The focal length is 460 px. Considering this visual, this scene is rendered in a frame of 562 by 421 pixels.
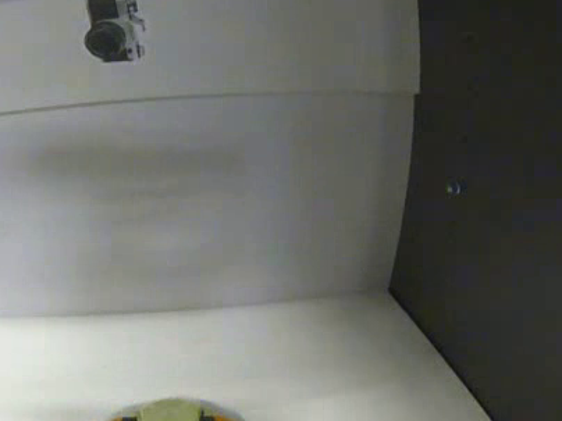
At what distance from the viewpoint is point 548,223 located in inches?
6.93

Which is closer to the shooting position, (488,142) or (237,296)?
(488,142)

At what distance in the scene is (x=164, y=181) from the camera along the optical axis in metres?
0.252

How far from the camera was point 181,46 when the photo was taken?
226mm

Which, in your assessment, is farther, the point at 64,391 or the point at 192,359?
the point at 192,359

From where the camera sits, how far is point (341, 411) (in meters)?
0.204

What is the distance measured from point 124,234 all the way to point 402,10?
230 mm

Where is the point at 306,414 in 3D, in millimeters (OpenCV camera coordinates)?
(18, 112, 202)

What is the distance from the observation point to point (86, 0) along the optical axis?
0.667ft

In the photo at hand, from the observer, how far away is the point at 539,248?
7.20 inches

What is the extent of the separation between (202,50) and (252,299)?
182 millimetres

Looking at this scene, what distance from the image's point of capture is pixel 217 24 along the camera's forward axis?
0.226 m

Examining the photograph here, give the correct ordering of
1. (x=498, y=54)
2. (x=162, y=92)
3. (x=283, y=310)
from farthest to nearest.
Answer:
(x=283, y=310) > (x=162, y=92) > (x=498, y=54)

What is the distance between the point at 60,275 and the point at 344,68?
0.738ft

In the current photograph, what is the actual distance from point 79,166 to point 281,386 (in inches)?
6.97

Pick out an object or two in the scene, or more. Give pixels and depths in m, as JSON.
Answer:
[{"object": "pale cabinet floor", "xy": [379, 377], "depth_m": 0.230}]

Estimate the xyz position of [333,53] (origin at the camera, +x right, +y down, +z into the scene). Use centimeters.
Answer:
(3.4, -10.2, 24.8)

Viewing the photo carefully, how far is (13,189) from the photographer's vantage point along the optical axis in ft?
0.754
